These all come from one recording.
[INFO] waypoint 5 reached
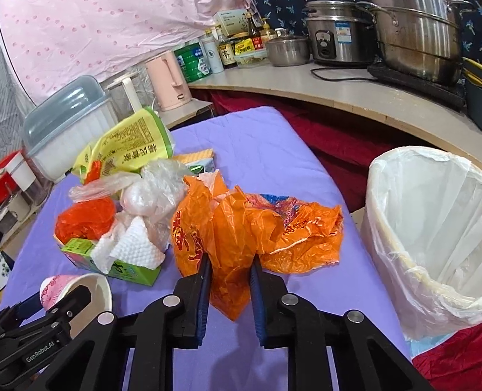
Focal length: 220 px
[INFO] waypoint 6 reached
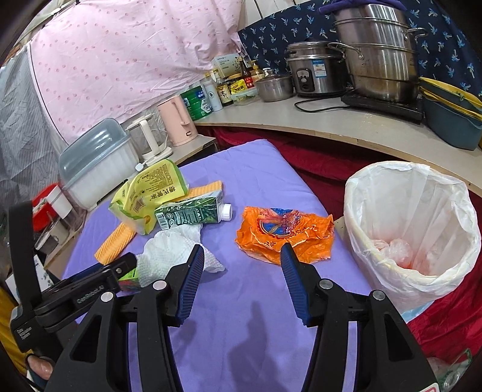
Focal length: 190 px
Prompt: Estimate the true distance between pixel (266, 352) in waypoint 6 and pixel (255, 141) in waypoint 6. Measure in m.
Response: About 0.509 meters

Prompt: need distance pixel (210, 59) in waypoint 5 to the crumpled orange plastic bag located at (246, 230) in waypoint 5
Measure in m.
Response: About 1.021 meters

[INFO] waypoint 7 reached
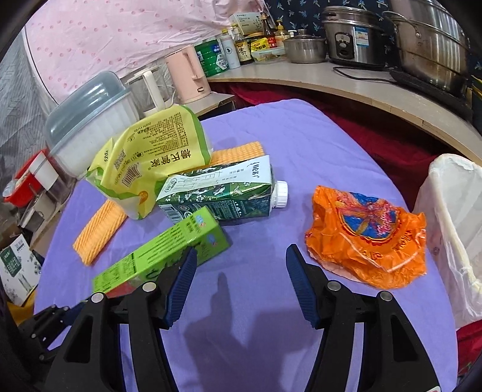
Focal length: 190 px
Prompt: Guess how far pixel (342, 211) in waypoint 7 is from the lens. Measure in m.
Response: About 0.157 meters

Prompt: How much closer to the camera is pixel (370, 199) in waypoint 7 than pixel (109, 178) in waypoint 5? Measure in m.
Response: 0.041 meters

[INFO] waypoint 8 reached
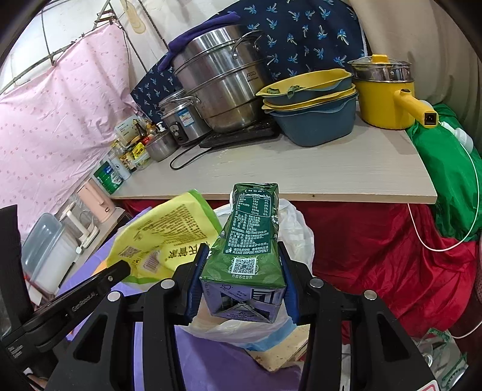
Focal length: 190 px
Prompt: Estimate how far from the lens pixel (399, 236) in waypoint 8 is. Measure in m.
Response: About 0.383 meters

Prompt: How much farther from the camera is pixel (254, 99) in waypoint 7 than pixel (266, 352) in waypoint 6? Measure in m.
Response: 0.461 meters

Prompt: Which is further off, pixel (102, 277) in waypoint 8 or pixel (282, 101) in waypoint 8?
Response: Pixel (282, 101) in waypoint 8

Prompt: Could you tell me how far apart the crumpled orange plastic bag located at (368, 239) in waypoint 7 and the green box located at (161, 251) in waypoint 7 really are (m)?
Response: About 0.173 meters

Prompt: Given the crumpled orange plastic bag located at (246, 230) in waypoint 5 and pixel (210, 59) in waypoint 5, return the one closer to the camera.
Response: The crumpled orange plastic bag located at (246, 230) in waypoint 5

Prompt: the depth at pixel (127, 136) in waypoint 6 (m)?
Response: About 0.669 meters

